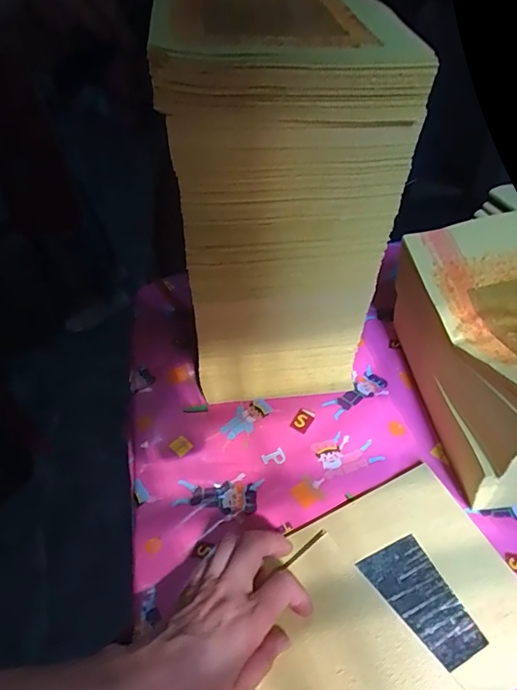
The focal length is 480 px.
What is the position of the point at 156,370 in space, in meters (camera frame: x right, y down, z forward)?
(-0.116, 0.029, 0.548)

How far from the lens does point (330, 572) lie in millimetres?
388

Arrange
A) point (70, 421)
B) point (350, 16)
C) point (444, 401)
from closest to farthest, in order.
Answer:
point (350, 16) < point (444, 401) < point (70, 421)

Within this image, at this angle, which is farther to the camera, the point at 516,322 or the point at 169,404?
the point at 169,404

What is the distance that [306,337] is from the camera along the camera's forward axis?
0.45 m

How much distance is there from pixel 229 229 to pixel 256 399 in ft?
0.73

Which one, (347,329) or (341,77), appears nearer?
(341,77)

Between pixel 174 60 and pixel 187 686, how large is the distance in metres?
0.35

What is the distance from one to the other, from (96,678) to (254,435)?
24.1 cm

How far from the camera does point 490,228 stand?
0.45 meters

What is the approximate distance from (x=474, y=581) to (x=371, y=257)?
0.27 metres

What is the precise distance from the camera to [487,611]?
1.222 feet

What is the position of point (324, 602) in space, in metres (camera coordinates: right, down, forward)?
(0.051, 0.196, 0.374)

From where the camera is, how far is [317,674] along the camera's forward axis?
0.34 metres

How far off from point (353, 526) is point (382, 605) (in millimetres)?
63

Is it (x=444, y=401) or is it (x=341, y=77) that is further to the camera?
(x=444, y=401)

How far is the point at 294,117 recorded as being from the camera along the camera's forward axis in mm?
279

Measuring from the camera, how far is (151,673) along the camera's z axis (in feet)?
0.96

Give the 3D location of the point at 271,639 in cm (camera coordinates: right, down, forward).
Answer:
(0.9, 20.7, 34.5)

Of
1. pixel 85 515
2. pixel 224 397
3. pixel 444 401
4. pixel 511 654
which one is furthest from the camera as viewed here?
pixel 85 515

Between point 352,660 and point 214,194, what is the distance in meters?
0.34

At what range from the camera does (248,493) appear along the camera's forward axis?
0.45 m

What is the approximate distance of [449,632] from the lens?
0.36 meters
